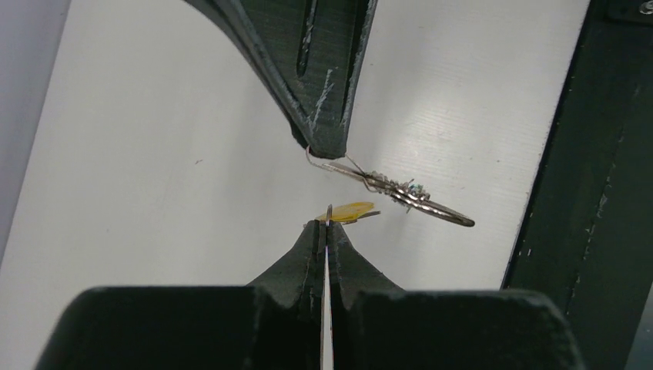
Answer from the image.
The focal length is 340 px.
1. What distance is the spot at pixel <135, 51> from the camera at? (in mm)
491 mm.
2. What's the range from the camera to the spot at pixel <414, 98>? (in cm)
40.2 cm.
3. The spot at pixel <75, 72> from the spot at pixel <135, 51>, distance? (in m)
0.111 m.
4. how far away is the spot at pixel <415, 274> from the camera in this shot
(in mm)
397 mm.
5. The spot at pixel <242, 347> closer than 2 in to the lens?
Yes.
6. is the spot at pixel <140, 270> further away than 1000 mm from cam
No.
